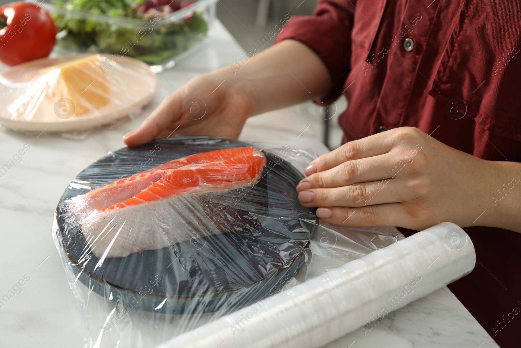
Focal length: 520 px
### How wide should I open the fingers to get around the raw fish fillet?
7.6 cm

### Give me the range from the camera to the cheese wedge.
72.4 cm

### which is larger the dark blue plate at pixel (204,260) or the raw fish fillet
the dark blue plate

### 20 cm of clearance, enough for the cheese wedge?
yep

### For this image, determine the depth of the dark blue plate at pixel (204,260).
47.2 cm

